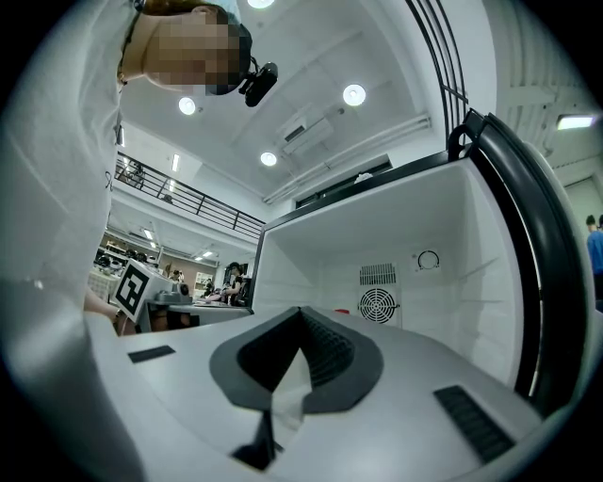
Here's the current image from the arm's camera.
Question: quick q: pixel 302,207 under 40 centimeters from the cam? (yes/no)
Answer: yes

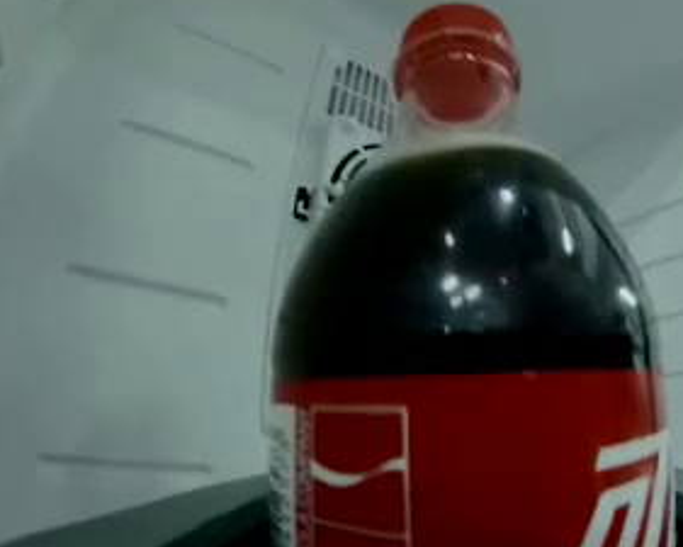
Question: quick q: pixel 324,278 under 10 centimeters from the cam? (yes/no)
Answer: yes

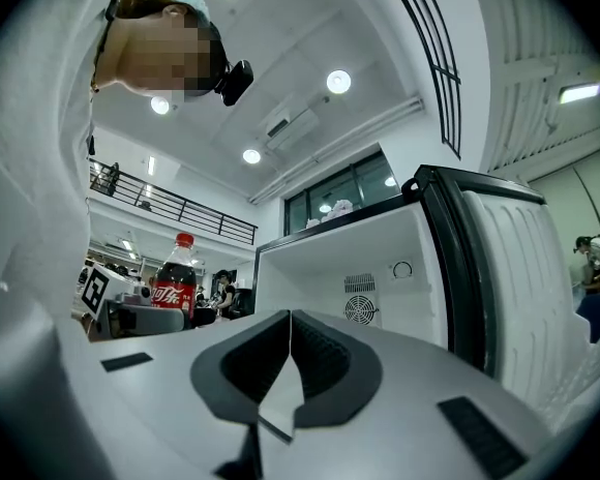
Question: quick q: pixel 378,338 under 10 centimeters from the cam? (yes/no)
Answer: yes

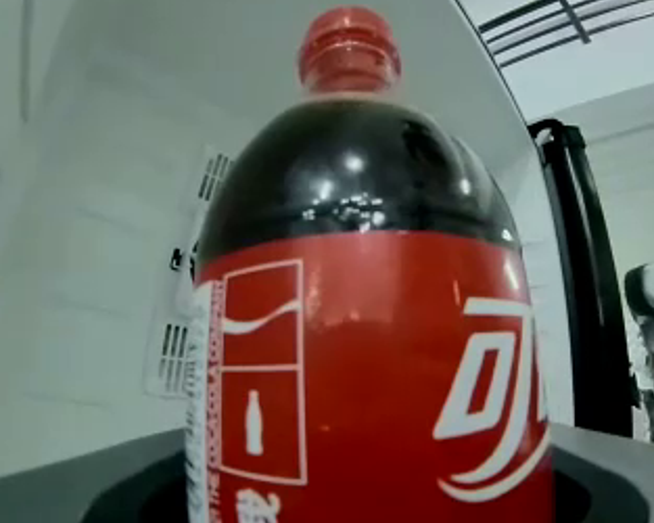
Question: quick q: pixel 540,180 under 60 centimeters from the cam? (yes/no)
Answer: yes

